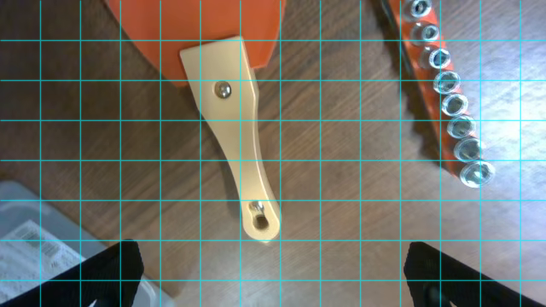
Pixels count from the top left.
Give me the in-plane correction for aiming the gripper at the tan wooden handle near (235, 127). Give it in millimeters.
Left by 20 mm, then up by 18 mm
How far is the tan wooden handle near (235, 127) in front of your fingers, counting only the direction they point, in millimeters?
Approx. 78 mm
